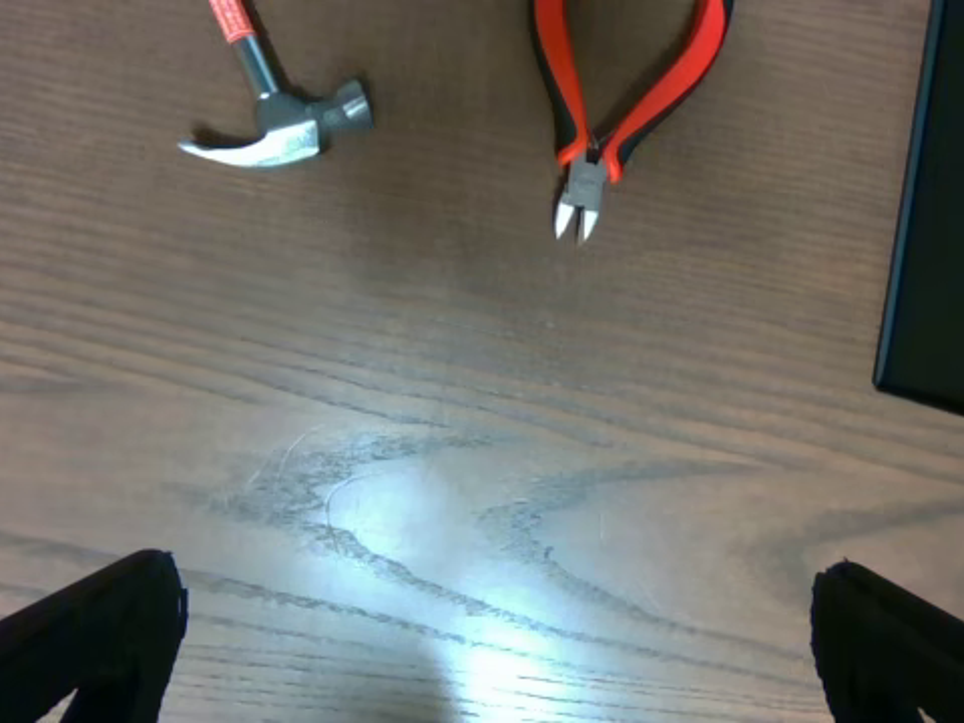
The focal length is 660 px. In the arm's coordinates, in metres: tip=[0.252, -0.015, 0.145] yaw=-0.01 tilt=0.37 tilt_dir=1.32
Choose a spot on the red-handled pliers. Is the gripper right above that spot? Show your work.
Red-handled pliers: pixel (593, 159)
Where the gripper would land: (463, 410)
Error right in the image ≈ 0.046 m
Error up in the image ≈ 0.093 m
Image right, in the arm's axes = (cos(yaw), sin(yaw)) = (cos(-0.01), sin(-0.01)) = (1.000, -0.010)
Image up, in the arm's axes = (-sin(yaw), cos(yaw)) = (0.010, 1.000)
Move = error right × image right + error up × image up = 0.046 × (1.000, -0.010) + 0.093 × (0.010, 1.000) = (0.047, 0.093) m
Goal = tip + move = (0.252, -0.015) + (0.047, 0.093) = (0.299, 0.078) m
Distance to move = √(0.047² + 0.093²) = 0.104 m
Lined up (within 0.02 m)? 0.104 ≥ 0.02, so no
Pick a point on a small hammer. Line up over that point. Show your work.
Small hammer: pixel (294, 119)
Where the gripper would land: (463, 410)
Error right in the image ≈ -0.059 m
Error up in the image ≈ 0.103 m
Image right, in the arm's axes = (cos(yaw), sin(yaw)) = (cos(-0.01), sin(-0.01)) = (1.000, -0.010)
Image up, in the arm's axes = (-sin(yaw), cos(yaw)) = (0.010, 1.000)
Move = error right × image right + error up × image up = -0.059 × (1.000, -0.010) + 0.103 × (0.010, 1.000) = (-0.058, 0.104) m
Goal = tip + move = (0.252, -0.015) + (-0.058, 0.104) = (0.194, 0.089) m
Distance to move = √((-0.058)² + 0.104²) = 0.119 m
Lined up to begin with (within 0.02 m)? 0.119 ≥ 0.02, so no
